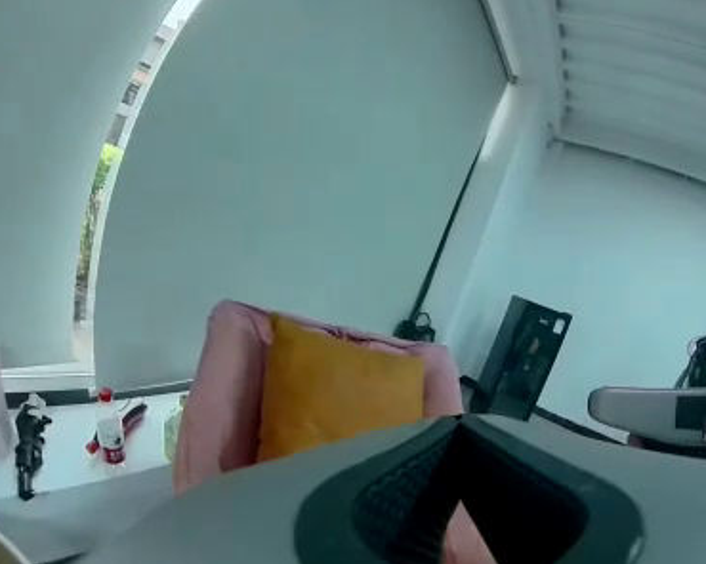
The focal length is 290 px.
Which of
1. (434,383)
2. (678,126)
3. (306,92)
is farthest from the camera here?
(678,126)

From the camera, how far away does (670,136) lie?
4.128 feet

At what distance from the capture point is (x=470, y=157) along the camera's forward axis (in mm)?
1660

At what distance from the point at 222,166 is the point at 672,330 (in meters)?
2.992

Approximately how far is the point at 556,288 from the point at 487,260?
2.635 feet

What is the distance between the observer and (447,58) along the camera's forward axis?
112.3 centimetres

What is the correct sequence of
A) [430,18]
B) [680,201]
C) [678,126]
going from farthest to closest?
[680,201] > [678,126] > [430,18]

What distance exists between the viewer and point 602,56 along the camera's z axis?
1140 millimetres

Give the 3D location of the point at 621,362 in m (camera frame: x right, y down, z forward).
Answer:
(2.129, 0.702, 1.633)

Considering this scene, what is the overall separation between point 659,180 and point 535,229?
1.248 meters

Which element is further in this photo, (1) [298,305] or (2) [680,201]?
(2) [680,201]

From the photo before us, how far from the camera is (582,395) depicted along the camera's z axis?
1.819 meters

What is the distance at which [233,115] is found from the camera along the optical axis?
2.353 feet

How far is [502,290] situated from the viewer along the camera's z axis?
7.625 ft

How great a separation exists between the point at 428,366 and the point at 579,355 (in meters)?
2.030

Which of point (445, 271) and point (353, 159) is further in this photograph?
point (445, 271)

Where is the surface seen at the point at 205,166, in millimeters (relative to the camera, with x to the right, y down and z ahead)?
(-393, -289, 731)

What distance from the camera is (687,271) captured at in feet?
4.253

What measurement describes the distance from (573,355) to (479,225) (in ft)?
4.766

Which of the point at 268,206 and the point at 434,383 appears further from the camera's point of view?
the point at 268,206

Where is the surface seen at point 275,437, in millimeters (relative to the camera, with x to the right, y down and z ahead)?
(-144, 263, 481)

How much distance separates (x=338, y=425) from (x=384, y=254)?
40.40 inches

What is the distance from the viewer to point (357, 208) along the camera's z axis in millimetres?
1185
